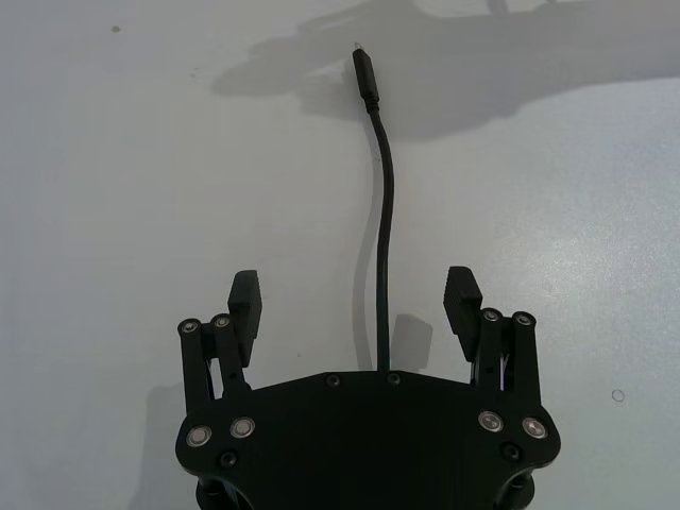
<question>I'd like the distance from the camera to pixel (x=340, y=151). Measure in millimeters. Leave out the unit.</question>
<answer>222</answer>
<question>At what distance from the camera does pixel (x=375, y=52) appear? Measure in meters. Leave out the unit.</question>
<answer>0.24</answer>
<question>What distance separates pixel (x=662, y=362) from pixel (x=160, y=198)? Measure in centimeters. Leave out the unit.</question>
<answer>25</answer>
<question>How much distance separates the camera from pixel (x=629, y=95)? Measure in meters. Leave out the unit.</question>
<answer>0.22</answer>
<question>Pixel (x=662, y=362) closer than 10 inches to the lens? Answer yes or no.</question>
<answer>Yes</answer>
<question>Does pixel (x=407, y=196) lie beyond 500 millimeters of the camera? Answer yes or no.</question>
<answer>No</answer>
